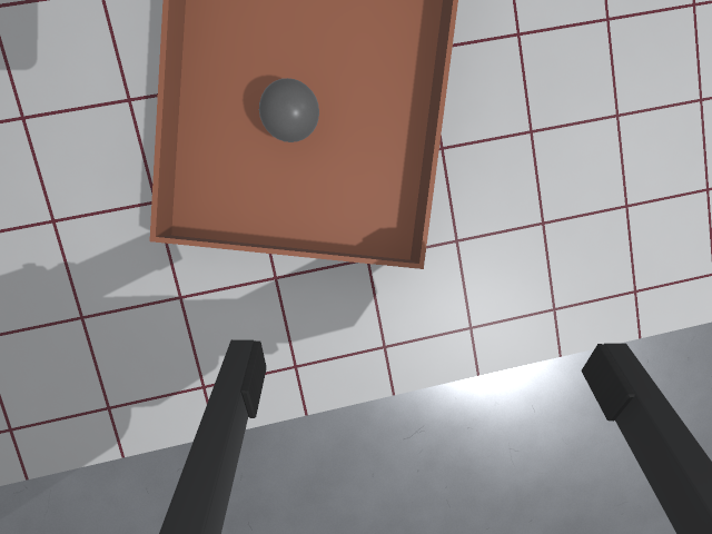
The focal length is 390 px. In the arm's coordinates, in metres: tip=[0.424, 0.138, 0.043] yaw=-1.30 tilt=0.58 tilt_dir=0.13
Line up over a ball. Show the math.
Ball: pixel (288, 110)
Spot straight below the gripper: (378, 295)
Gap right in the image ≈ -0.046 m
Gap up in the image ≈ 0.091 m
Image right, in the arm's axes = (cos(yaw), sin(yaw)) = (cos(-1.30), sin(-1.30)) = (0.267, -0.964)
Image up, in the arm's axes = (-sin(yaw), cos(yaw)) = (0.964, 0.267)
Move = gap right * image right + gap up * image up = -0.046 * (0.267, -0.964) + 0.091 * (0.964, 0.267) = (0.075, 0.069) m
Goal = tip + move = (0.424, 0.138) + (0.075, 0.069) = (0.499, 0.207) m
Length of the move = sqrt(0.075^2 + 0.069^2) = 0.102 m
Lined up before moving (within 0.02 m)? 0.102 >= 0.02, so no
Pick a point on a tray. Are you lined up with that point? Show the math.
Tray: pixel (320, 176)
Spot straight below the gripper: (378, 295)
Gap right in the image ≈ -0.032 m
Gap up in the image ≈ 0.065 m
Image right, in the arm's axes = (cos(yaw), sin(yaw)) = (cos(-1.30), sin(-1.30)) = (0.267, -0.964)
Image up, in the arm's axes = (-sin(yaw), cos(yaw)) = (0.964, 0.267)
Move = gap right * image right + gap up * image up = -0.032 * (0.267, -0.964) + 0.065 * (0.964, 0.267) = (0.054, 0.048) m
Goal = tip + move = (0.424, 0.138) + (0.054, 0.048) = (0.478, 0.186) m
Length of the move = sqrt(0.054^2 + 0.048^2) = 0.072 m
Lined up (within 0.02 m)? 0.072 >= 0.02, so no
